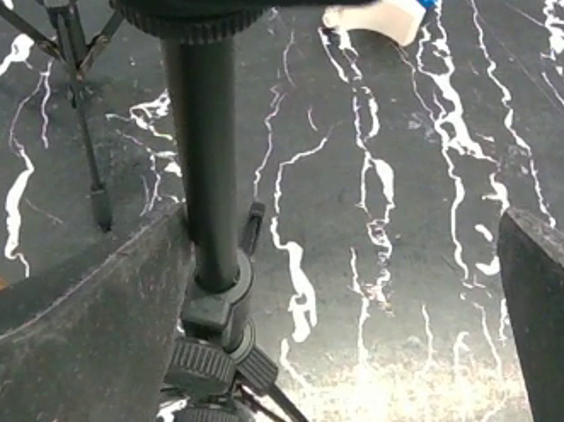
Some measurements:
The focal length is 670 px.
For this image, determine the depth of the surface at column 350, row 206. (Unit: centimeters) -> About 37.4 centimeters.
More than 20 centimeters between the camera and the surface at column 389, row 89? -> Yes.
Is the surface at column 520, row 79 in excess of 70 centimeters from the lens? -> No.
